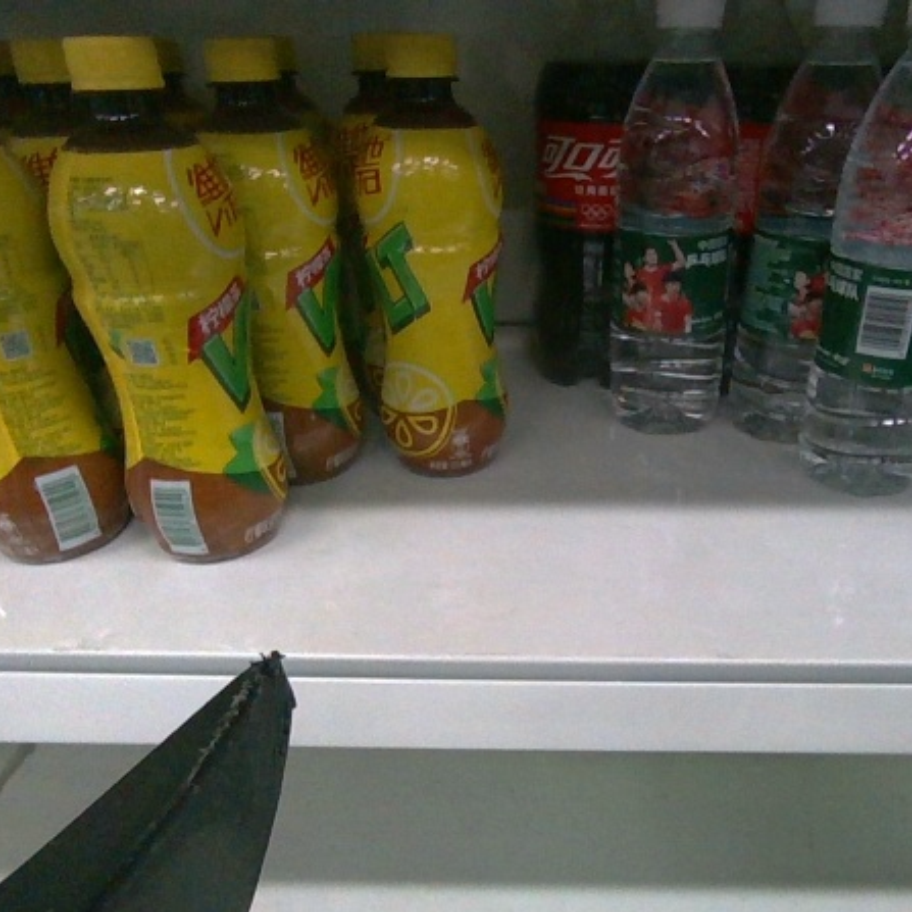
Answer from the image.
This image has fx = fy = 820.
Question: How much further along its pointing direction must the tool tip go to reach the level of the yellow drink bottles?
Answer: Approximately 22.6 cm.

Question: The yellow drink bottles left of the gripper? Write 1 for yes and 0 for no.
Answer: 1

